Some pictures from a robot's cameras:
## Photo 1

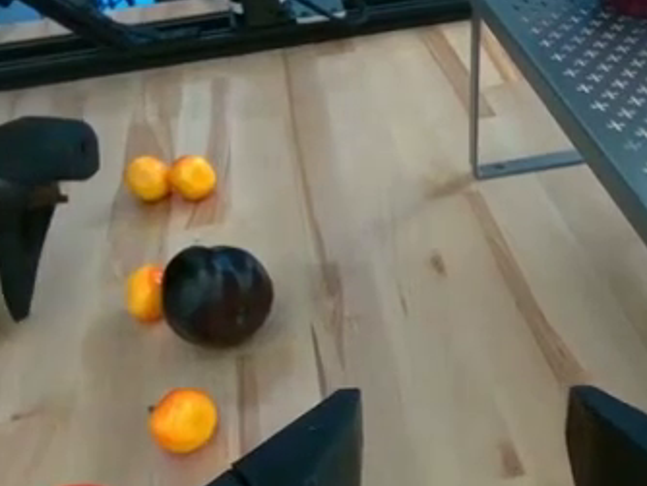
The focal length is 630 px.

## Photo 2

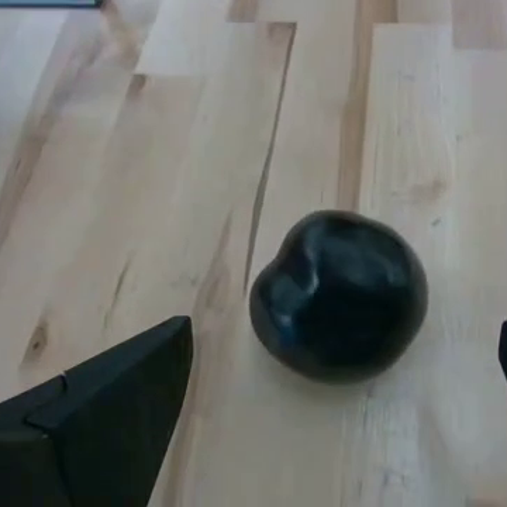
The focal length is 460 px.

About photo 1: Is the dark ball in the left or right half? Left
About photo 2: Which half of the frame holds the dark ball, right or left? Right
